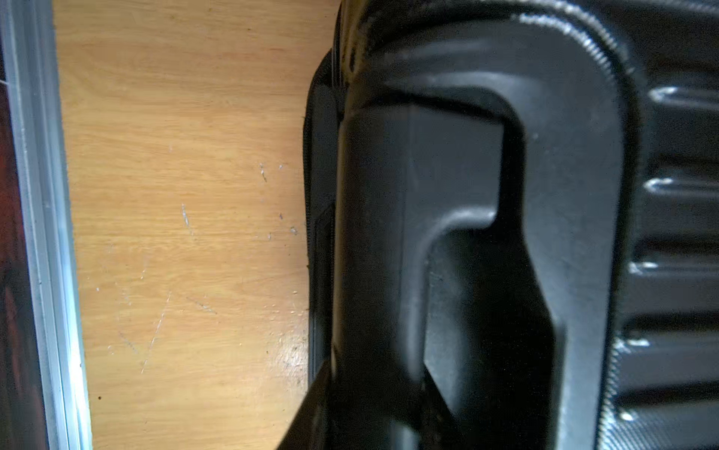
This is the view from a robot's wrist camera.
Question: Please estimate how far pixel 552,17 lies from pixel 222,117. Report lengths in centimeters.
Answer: 26 centimeters

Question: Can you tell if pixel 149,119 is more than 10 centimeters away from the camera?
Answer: Yes

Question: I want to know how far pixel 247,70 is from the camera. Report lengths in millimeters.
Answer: 241 millimeters

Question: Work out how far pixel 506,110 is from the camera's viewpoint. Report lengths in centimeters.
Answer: 6 centimeters

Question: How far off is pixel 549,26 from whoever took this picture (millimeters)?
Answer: 62 millimeters

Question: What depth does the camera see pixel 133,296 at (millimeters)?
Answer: 244 millimeters

